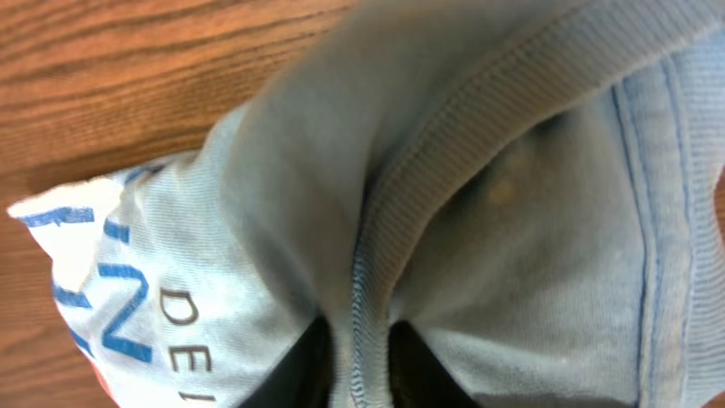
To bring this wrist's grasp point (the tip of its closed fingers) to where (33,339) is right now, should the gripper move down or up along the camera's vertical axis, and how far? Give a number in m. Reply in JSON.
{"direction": "down", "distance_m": 0.050}

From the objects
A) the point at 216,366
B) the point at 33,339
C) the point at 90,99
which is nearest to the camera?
the point at 216,366

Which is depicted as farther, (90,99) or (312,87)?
(90,99)

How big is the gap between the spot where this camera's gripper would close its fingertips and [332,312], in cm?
0.9

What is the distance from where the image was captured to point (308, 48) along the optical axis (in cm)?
11.8

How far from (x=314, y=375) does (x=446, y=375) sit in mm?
24

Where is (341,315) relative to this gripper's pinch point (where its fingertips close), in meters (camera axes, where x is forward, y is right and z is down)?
(0.002, -0.005, -0.005)

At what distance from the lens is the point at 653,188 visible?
0.295ft

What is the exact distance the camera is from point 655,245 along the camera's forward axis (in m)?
0.091

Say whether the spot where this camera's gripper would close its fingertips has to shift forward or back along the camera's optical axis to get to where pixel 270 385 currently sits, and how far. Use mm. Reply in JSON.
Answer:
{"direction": "back", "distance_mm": 35}

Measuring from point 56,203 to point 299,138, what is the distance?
116 mm

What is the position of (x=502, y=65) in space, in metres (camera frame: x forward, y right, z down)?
(0.088, 0.035, -0.033)

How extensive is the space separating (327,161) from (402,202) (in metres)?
0.022

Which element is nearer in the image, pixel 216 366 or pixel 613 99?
pixel 613 99

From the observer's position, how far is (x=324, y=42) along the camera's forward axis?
110 mm

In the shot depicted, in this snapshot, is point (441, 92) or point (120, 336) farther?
point (120, 336)

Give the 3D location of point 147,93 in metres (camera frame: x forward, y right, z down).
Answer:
(0.137, -0.079, -0.041)

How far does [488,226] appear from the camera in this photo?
0.094m

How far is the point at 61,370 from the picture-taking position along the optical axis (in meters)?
0.235

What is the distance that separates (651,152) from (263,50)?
0.379 ft

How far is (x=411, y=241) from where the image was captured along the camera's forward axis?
0.093 meters

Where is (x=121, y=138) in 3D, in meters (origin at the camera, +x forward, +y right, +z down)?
(0.148, -0.096, -0.026)

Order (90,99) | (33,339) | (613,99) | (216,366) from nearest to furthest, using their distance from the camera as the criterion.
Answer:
(613,99)
(216,366)
(90,99)
(33,339)

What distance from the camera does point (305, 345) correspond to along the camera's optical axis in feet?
0.246

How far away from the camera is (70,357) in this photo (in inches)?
8.94

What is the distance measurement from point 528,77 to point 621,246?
0.048m

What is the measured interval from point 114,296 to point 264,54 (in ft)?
0.335
